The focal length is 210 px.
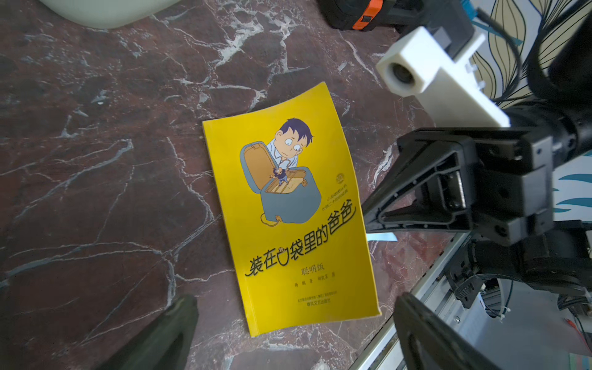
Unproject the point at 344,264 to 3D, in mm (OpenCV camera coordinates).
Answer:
(38, 58, 162)

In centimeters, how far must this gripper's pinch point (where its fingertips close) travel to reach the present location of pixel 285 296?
11.0

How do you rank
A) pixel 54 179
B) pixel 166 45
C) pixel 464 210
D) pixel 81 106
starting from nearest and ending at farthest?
pixel 464 210, pixel 54 179, pixel 81 106, pixel 166 45

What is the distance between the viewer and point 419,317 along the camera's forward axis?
3.04 inches

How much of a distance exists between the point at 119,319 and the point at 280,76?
12.33 inches

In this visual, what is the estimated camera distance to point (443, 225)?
0.160 metres

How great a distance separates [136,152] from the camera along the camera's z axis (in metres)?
0.200

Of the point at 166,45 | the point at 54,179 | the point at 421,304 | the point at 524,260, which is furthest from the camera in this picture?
the point at 524,260

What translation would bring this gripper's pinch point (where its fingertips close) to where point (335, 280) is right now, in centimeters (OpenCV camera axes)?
(3.2, 2.2, 7.1)

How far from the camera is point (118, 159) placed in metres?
0.193

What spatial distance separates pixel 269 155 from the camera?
0.225 m

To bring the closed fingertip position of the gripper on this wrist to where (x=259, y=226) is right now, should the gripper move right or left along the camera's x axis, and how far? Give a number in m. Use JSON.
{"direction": "left", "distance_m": 0.037}

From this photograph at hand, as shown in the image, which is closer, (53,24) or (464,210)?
(464,210)

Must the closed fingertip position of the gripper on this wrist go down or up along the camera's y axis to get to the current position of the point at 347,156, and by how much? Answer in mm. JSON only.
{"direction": "up", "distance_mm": 72}

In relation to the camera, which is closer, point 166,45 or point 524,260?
point 166,45

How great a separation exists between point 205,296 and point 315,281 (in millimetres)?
106

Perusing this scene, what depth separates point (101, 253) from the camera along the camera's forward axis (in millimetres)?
171

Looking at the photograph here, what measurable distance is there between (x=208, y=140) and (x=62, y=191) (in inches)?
4.85

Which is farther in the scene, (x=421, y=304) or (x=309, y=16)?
(x=309, y=16)

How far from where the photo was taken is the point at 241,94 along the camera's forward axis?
26.9 cm

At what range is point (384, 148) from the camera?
14.86 inches

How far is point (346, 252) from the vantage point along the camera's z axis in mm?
161

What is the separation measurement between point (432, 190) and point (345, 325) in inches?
7.47

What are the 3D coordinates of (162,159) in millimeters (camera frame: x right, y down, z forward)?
(-134, -24, 209)

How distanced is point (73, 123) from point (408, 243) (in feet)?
1.444

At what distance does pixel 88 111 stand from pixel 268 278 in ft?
0.731

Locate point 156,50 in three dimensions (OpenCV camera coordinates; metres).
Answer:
(-0.156, -0.142, 0.234)
